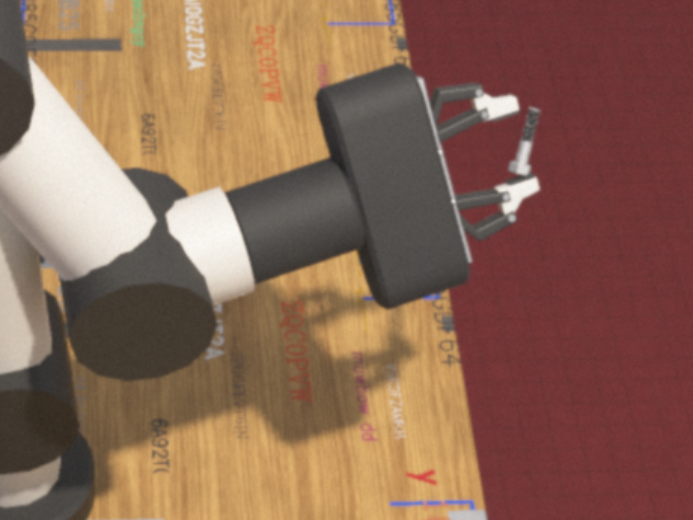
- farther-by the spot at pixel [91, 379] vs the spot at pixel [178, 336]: 32 cm
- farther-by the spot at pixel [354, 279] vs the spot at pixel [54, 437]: 30 cm
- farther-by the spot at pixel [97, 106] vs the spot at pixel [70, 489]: 33 cm
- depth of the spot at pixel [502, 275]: 288 cm
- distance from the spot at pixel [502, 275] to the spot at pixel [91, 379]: 136 cm
